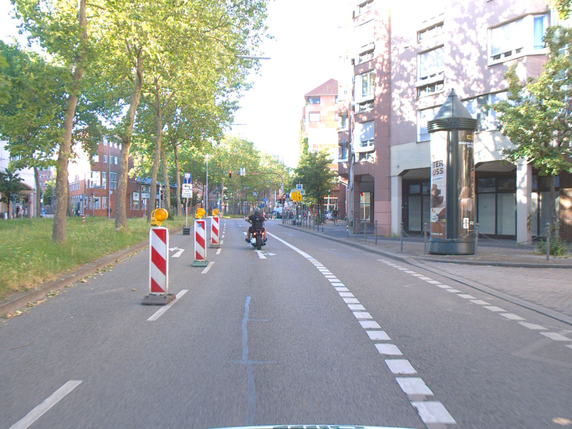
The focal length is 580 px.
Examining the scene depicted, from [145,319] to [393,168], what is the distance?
24229 millimetres

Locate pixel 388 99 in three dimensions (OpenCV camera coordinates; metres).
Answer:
(5.54, -5.89, 31.10)

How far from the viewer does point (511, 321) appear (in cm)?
845

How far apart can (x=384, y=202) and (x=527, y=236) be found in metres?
9.27

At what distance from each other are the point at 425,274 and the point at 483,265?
2.93m

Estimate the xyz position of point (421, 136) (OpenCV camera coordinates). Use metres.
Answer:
(6.87, -3.78, 29.25)

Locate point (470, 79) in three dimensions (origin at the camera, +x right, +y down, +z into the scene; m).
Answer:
(8.35, -5.81, 26.03)

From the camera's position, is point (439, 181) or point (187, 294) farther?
point (439, 181)

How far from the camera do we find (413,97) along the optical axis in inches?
1161

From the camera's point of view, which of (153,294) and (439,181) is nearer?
(153,294)

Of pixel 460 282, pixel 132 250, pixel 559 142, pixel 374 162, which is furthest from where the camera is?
pixel 374 162

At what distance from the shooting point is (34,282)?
990 centimetres

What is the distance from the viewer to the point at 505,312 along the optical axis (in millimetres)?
9251

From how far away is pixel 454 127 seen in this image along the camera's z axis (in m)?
19.1

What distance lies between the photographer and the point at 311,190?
199 ft

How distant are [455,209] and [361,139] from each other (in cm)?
1506

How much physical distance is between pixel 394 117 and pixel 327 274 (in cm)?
1833

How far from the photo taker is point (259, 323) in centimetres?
807

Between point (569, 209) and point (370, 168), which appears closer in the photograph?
point (569, 209)

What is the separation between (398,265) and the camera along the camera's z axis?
55.8ft

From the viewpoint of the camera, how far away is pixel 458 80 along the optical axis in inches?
1052

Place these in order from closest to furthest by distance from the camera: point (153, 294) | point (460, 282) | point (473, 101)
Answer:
1. point (153, 294)
2. point (460, 282)
3. point (473, 101)

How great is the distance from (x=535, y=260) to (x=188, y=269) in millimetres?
9828
